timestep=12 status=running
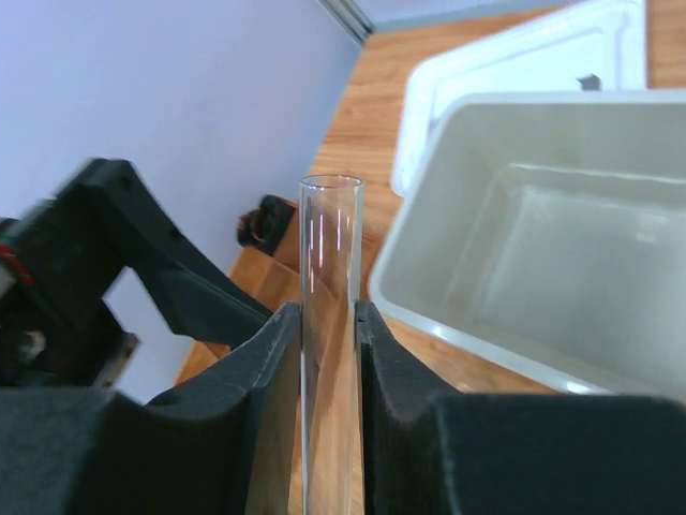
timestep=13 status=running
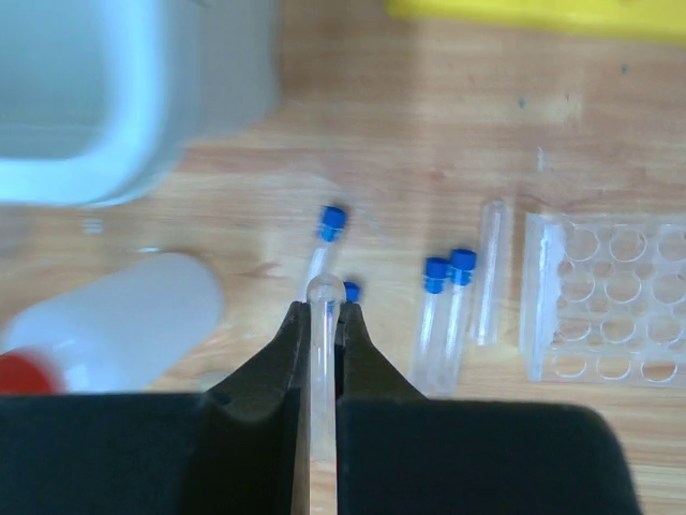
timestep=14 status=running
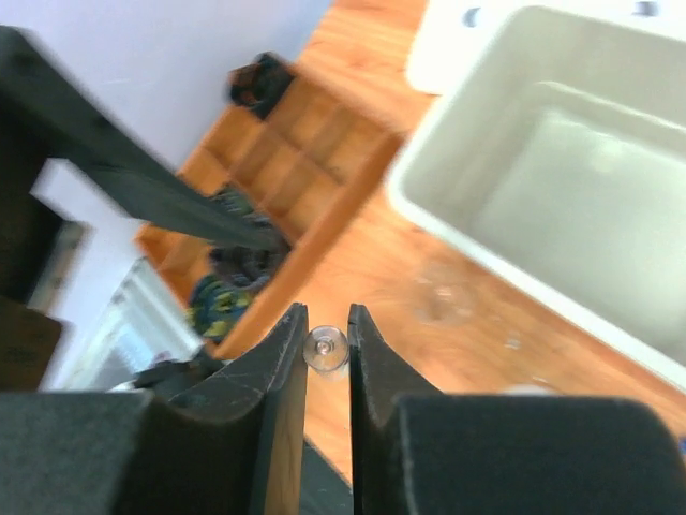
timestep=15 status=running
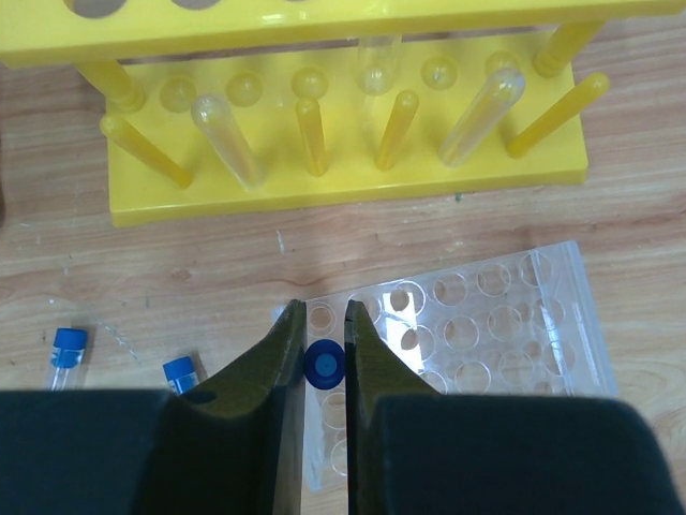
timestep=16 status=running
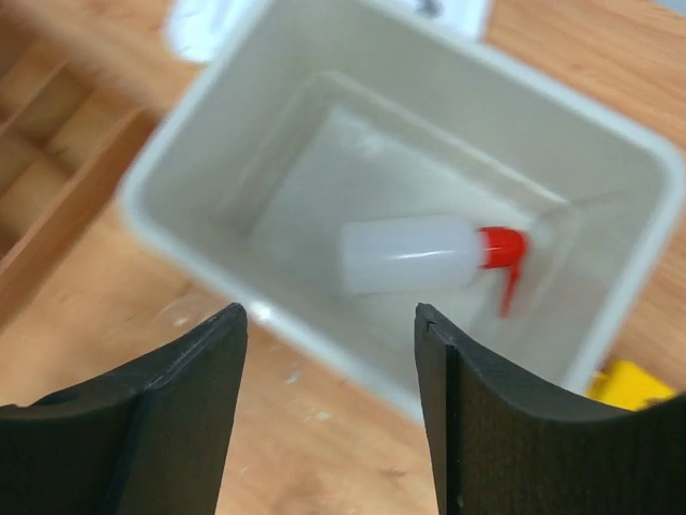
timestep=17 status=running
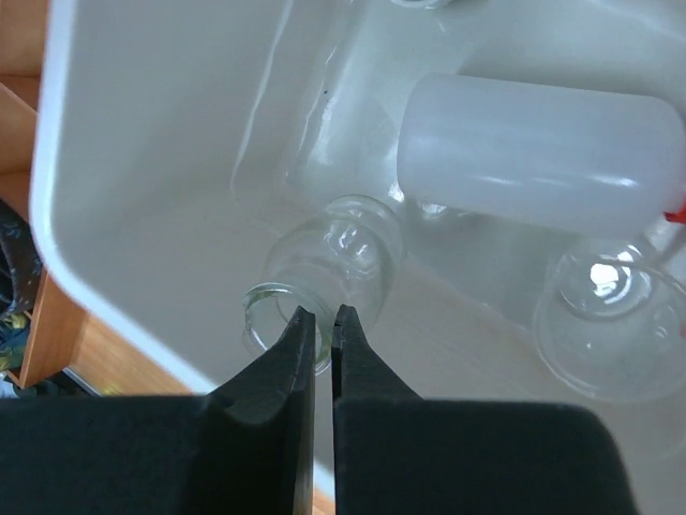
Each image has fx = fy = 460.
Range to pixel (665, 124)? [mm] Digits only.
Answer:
174
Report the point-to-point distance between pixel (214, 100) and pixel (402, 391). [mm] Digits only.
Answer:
179
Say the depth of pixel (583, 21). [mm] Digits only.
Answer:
202
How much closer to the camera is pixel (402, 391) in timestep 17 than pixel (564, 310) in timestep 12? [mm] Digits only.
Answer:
352
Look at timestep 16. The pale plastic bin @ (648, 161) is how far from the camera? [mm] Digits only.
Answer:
269
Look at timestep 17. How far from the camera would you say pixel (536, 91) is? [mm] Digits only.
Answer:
194
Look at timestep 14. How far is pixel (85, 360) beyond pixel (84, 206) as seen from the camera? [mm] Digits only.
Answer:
106
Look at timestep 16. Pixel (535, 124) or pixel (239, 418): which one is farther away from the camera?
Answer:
pixel (239, 418)
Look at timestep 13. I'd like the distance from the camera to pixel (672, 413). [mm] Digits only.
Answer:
240
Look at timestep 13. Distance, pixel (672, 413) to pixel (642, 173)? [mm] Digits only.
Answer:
129
